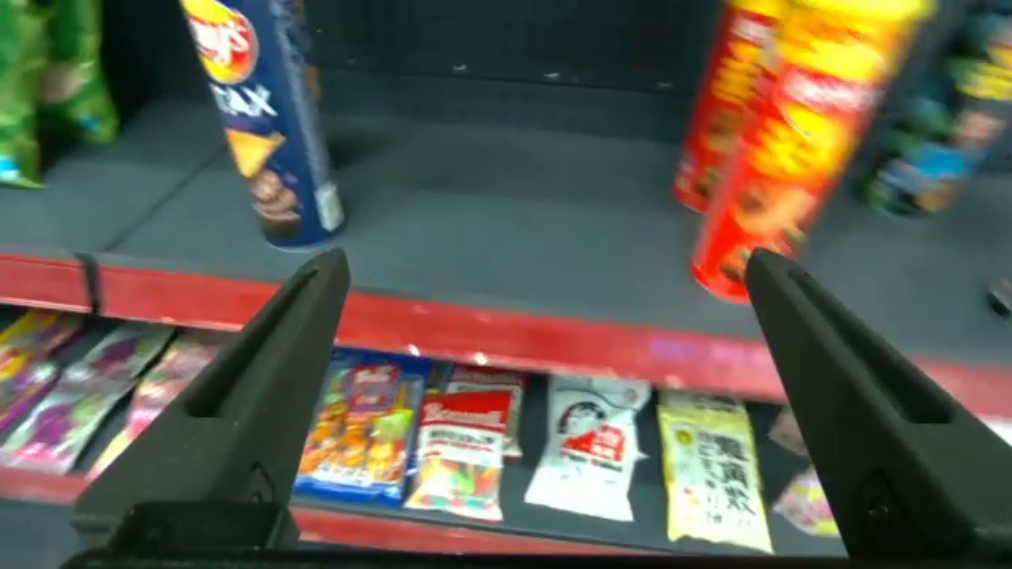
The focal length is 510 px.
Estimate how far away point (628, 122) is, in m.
0.57
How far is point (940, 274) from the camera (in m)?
0.44
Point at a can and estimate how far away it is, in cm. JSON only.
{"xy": [250, 37], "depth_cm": 30.6}
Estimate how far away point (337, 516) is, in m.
0.69
